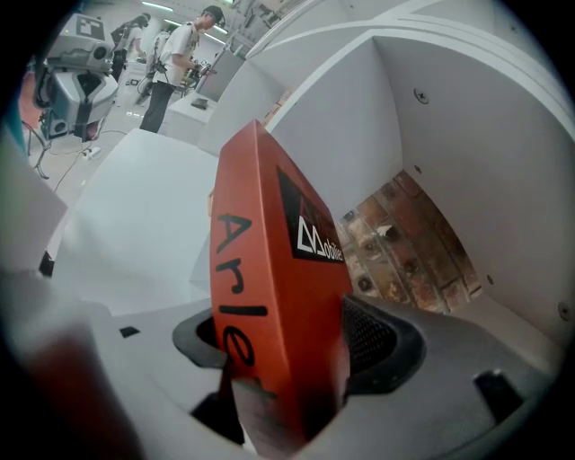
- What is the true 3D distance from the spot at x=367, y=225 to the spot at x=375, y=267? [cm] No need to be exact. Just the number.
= 10
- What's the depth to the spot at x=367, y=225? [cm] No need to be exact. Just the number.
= 31
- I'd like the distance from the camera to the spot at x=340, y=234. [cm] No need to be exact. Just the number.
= 36
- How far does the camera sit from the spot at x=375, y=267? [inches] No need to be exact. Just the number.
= 11
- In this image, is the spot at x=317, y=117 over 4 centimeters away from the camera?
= yes
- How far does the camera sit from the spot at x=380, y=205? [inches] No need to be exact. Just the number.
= 11
